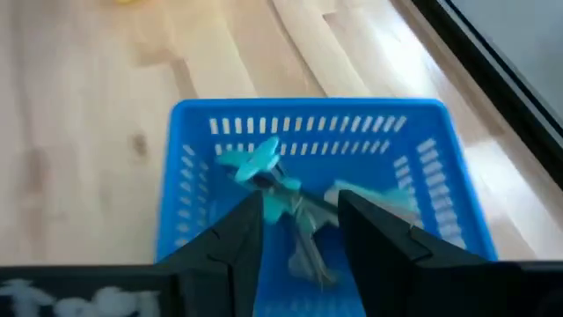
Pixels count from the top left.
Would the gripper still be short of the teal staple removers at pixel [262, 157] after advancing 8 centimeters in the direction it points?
No.
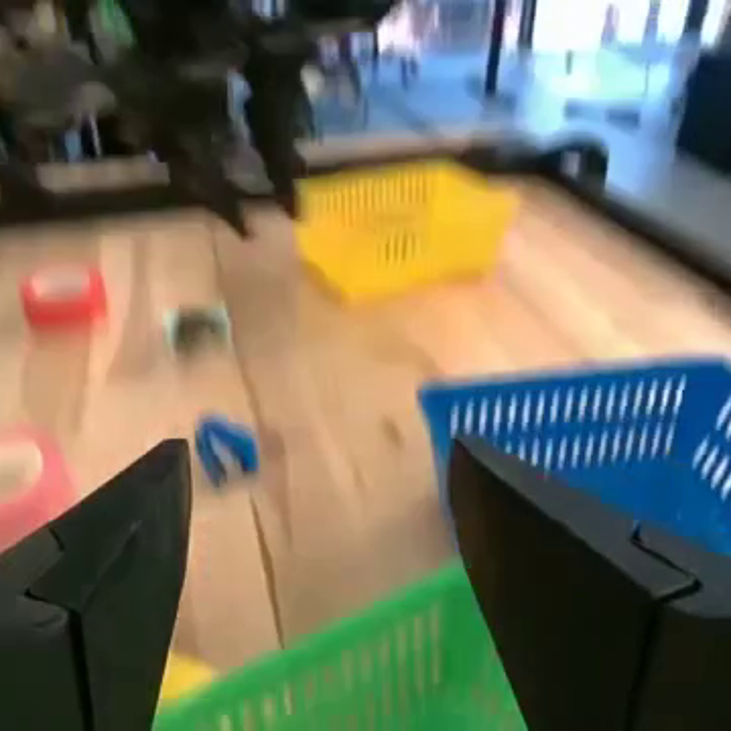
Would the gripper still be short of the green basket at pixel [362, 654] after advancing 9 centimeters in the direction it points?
No.
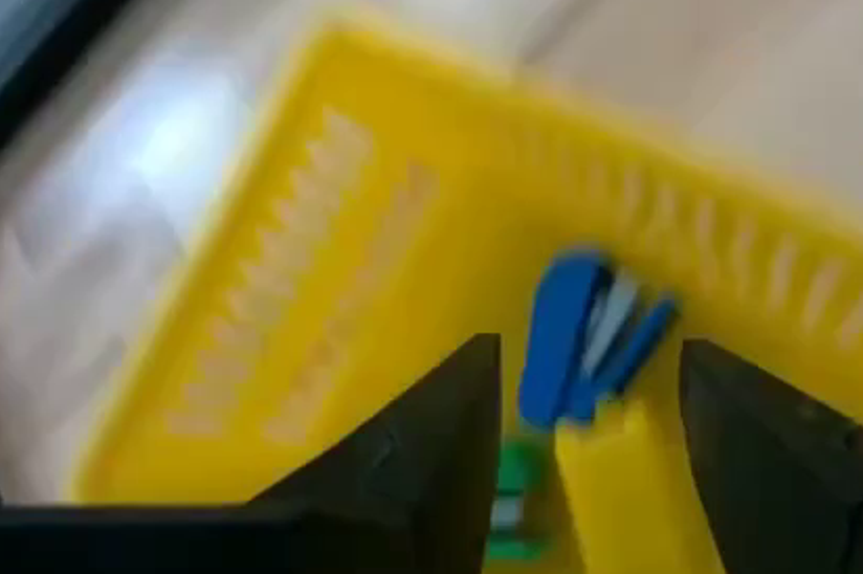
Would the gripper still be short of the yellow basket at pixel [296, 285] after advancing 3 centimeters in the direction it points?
Yes.
